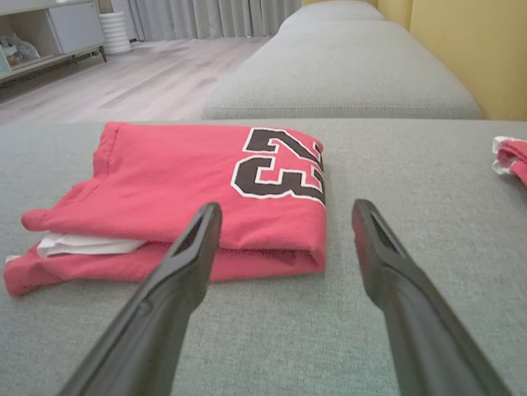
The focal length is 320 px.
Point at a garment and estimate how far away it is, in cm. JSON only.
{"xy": [177, 185], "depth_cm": 24.0}
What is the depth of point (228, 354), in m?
0.17
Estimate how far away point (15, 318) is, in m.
0.19
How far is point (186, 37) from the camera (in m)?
3.61
